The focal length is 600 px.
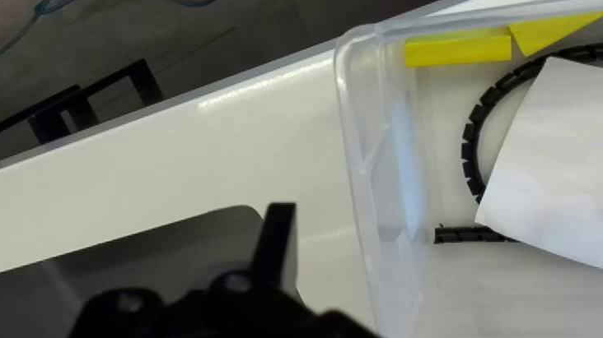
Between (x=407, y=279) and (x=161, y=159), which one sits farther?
(x=161, y=159)

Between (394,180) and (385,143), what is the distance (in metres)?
0.025

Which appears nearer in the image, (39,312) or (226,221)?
(226,221)

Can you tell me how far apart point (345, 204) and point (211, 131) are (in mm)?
110

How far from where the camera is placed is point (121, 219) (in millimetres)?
495

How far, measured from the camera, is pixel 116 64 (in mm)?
1419

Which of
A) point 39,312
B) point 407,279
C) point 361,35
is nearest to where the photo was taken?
point 361,35

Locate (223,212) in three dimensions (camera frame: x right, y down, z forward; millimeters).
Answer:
(-60, 34, 472)

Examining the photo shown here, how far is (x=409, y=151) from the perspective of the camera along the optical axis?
0.372 meters

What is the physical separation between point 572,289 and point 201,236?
0.283m

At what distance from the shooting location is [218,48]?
133.7 cm

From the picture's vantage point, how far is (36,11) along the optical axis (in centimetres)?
141.6

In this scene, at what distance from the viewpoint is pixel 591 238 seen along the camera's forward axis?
1.277 feet

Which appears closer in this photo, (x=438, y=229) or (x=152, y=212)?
(x=438, y=229)

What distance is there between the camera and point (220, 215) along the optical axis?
18.66 inches

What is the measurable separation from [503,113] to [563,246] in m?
0.101

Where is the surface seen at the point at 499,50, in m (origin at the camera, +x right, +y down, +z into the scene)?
(0.111, -0.067, 0.332)

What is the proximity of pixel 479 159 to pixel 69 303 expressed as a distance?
15.41 inches

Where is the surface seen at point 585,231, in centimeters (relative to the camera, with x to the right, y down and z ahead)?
(18.8, 4.2, 38.9)

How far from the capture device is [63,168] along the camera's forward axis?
0.487 metres

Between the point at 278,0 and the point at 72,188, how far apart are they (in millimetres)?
858

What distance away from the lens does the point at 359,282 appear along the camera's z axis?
0.466m

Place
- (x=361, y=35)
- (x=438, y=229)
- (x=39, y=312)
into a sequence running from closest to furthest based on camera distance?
(x=361, y=35), (x=438, y=229), (x=39, y=312)
